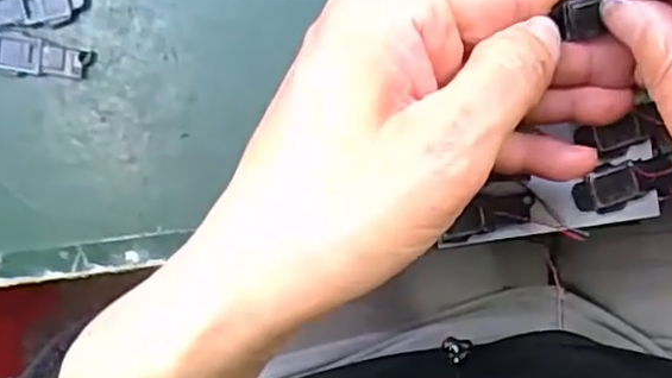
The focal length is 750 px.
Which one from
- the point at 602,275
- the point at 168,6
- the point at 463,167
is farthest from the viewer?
the point at 602,275

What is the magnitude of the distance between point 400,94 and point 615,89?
8.2 centimetres

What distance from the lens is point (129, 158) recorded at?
0.303 m

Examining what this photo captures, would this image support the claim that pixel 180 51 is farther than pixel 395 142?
Yes

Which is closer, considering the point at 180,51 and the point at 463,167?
the point at 463,167

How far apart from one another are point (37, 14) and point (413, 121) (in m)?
0.181

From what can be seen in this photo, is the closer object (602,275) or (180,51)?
(180,51)

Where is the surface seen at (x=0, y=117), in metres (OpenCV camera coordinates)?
(-0.123, -0.027, 0.307)

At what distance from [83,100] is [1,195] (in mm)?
49

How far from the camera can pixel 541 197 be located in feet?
0.842

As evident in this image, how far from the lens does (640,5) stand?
0.653ft

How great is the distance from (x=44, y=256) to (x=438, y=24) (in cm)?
19.2

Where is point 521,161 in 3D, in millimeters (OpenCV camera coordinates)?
(58, -9, 229)

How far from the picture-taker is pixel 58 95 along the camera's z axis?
0.999 ft

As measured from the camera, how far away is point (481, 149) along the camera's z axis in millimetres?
184

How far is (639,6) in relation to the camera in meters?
0.199

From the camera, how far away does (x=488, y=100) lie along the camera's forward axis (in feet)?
0.609

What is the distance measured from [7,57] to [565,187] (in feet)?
0.697

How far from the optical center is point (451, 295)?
1.376 feet

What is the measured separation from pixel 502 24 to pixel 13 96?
0.193 meters

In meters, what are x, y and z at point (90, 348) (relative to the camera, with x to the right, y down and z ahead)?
(-0.065, 0.044, 0.217)

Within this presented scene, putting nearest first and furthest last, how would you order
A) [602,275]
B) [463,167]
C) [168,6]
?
[463,167], [168,6], [602,275]

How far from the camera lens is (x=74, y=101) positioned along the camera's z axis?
0.304 meters
